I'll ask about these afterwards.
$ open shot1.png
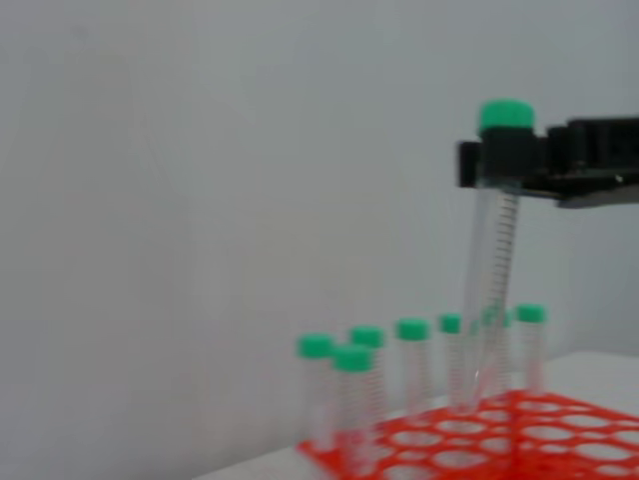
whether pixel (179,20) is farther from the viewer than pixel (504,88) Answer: No
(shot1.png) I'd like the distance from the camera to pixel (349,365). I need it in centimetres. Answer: Somewhere near 32.4 centimetres.
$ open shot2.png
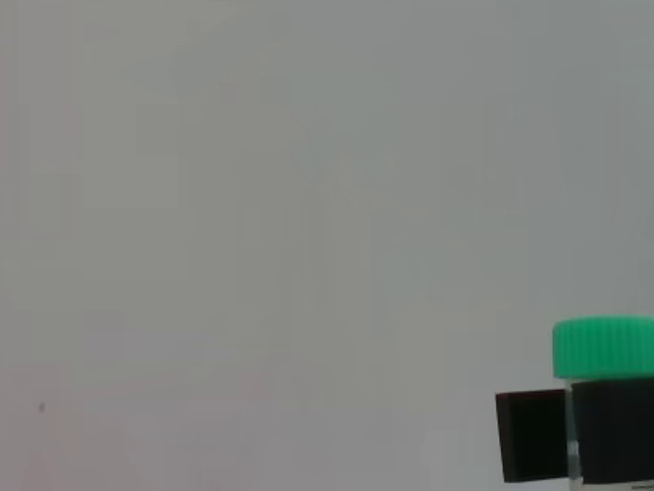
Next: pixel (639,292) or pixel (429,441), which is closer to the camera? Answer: Pixel (429,441) is in front.
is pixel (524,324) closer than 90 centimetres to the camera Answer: Yes
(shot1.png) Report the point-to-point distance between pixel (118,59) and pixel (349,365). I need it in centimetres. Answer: It's about 25.2 centimetres.
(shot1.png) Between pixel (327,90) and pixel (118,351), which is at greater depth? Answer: pixel (327,90)
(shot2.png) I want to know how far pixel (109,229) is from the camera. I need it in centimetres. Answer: Pixel (109,229) sits about 46.0 centimetres away.
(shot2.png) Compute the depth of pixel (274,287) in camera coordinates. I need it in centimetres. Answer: Pixel (274,287) sits about 52.6 centimetres away.
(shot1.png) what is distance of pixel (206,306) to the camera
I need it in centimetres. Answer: Somewhere near 46.2 centimetres.
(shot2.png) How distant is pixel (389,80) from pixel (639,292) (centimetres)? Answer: ~32.1 centimetres
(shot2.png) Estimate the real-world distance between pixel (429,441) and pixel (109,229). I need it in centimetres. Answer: 25.6 centimetres or so.
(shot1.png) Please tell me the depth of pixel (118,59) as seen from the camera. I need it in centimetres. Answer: The camera is 40.6 centimetres from pixel (118,59).
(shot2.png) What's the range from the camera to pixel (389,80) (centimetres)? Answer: I'd estimate 59.2 centimetres.
